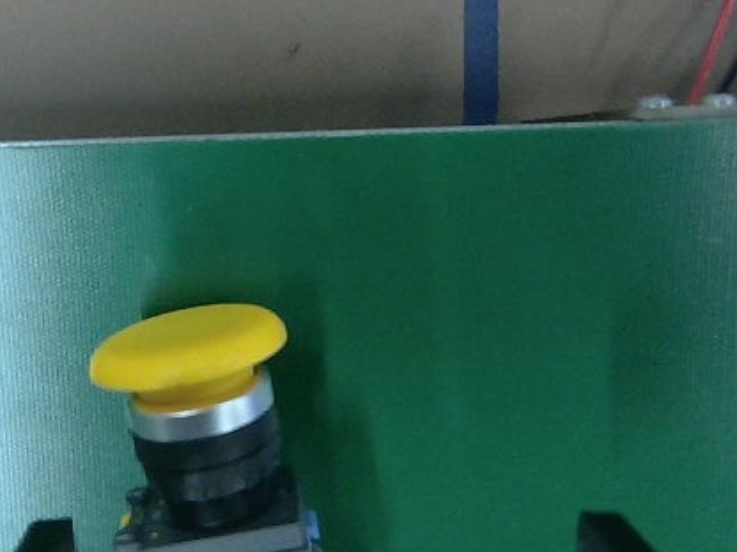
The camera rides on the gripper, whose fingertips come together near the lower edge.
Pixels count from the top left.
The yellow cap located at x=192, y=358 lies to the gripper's left.
